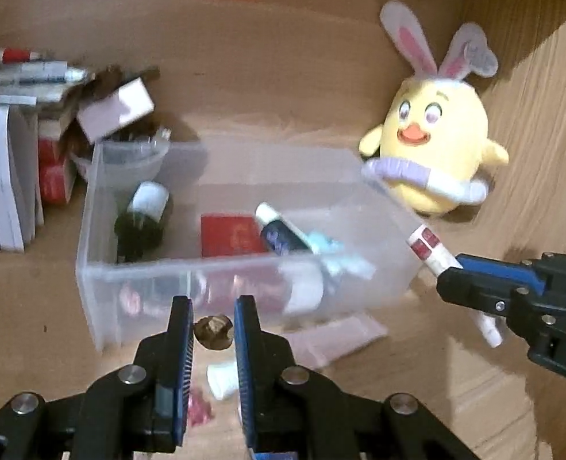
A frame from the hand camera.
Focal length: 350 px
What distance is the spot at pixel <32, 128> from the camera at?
23.3 centimeters
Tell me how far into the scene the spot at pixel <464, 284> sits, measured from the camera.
16.6 centimeters
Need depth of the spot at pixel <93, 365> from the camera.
19.3 centimeters
